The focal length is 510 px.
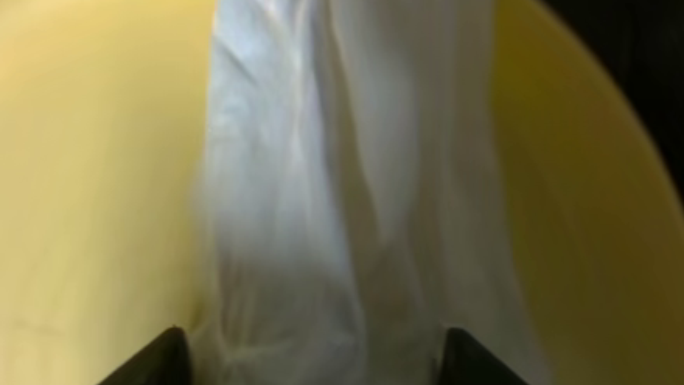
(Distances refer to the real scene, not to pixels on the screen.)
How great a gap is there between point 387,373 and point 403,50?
0.058m

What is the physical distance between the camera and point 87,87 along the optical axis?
0.099 meters

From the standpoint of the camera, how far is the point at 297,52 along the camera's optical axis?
0.089 metres

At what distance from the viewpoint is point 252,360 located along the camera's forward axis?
0.088 m

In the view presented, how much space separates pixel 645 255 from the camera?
0.097 meters

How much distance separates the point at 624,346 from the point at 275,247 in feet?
0.222

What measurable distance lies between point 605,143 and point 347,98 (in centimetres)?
5.1

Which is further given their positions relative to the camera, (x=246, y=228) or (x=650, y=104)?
(x=650, y=104)

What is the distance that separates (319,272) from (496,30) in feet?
0.187

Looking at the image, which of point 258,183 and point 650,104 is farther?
point 650,104

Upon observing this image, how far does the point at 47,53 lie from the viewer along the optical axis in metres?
0.098

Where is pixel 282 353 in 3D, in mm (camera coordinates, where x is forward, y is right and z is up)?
(87, -10, -28)

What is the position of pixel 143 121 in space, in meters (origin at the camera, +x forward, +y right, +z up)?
(0.100, -0.040, 0.014)

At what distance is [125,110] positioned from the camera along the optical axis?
10.0cm

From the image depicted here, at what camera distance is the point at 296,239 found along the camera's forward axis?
0.089 meters

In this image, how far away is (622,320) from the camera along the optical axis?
9.8 centimetres

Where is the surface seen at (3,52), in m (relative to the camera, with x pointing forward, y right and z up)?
(0.097, -0.069, 0.029)

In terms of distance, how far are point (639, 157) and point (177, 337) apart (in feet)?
0.303

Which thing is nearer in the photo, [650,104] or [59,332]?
[59,332]

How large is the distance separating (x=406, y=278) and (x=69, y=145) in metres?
0.072

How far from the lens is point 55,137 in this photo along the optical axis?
0.098 metres
